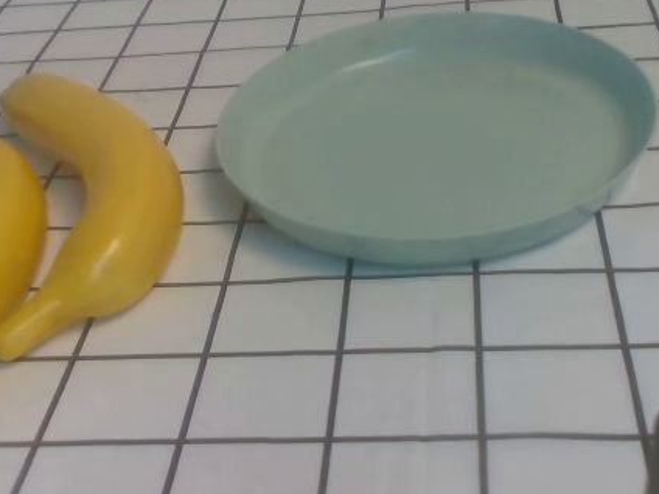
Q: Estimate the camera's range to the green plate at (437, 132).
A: 19 inches
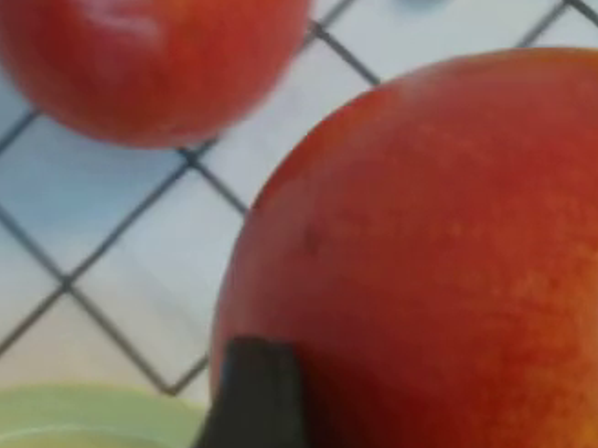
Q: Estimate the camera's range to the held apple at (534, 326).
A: 4 inches
